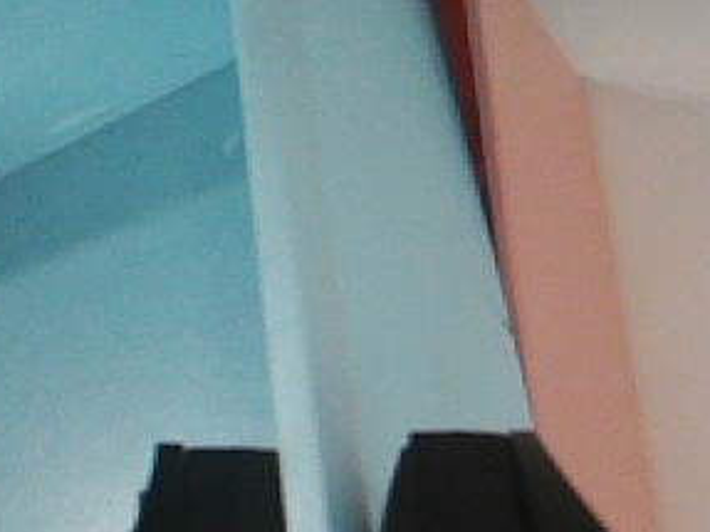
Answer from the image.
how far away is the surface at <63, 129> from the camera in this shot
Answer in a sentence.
From the viewpoint of this photo, the surface at <63, 129> is 11.2 inches away.
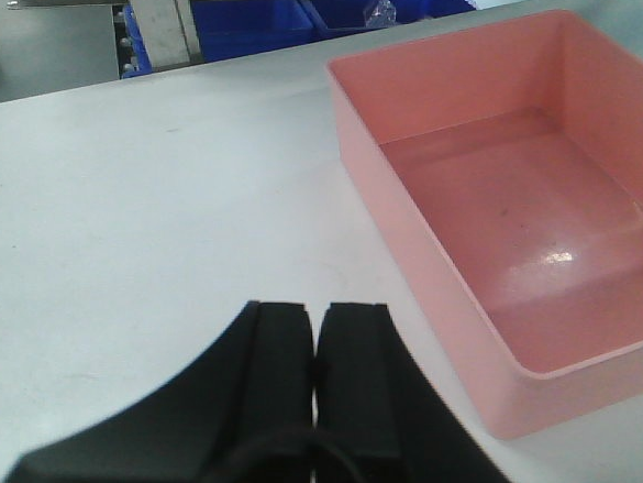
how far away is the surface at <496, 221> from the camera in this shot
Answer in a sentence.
From the viewpoint of this photo, the surface at <496, 221> is 18.3 inches away.
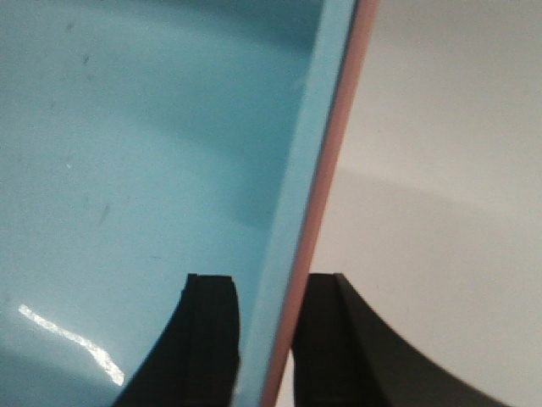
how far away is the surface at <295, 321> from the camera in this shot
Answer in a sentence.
From the viewpoint of this photo, the surface at <295, 321> is 3.6 inches away.
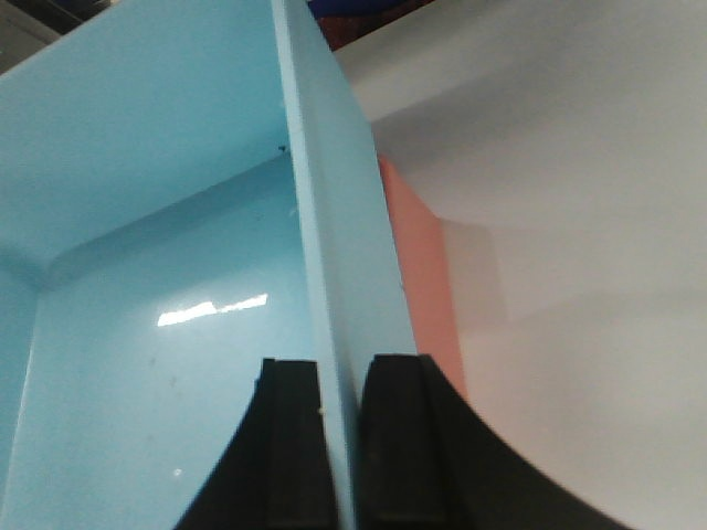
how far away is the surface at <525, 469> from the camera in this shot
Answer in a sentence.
From the viewpoint of this photo, the surface at <525, 469> is 3.0 inches away.
